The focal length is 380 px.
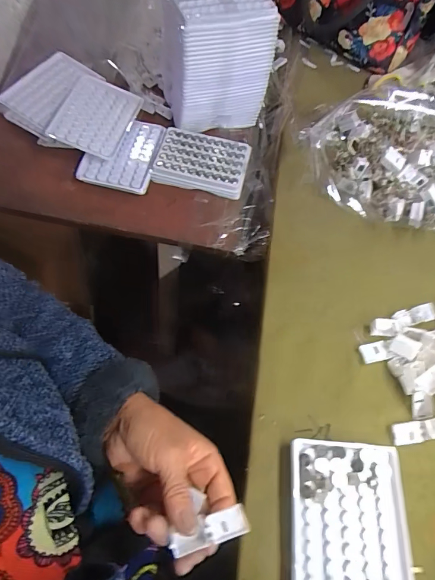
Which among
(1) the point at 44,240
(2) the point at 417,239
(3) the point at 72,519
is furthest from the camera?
(1) the point at 44,240

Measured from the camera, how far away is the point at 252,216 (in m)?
0.526

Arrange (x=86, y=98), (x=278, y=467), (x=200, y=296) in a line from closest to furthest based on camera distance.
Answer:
(x=278, y=467) → (x=86, y=98) → (x=200, y=296)

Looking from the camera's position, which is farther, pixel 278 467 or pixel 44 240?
pixel 44 240

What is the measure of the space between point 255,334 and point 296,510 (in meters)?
0.761

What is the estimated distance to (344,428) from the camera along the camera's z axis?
360mm

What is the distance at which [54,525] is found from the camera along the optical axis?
10.77 inches

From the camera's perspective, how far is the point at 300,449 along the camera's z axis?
1.091ft

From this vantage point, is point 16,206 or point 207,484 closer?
point 207,484

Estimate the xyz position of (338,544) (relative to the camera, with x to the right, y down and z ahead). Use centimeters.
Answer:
(9.9, 20.7, 30.7)

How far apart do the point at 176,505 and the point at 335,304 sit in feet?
0.845

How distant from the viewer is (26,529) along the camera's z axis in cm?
24.9

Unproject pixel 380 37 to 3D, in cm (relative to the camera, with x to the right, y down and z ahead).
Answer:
(25.3, -39.1, 58.3)

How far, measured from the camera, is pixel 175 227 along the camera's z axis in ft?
1.644

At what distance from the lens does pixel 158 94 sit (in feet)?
2.025

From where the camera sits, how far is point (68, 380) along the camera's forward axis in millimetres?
337

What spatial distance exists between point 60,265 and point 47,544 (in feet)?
2.702

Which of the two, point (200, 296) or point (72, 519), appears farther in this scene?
point (200, 296)

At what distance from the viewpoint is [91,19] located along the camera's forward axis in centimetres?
63.2

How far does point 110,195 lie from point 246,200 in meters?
0.187

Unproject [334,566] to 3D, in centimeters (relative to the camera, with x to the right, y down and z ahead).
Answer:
(9.3, 22.0, 29.9)

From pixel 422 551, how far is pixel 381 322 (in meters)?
0.205

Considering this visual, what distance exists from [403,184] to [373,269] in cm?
11.5
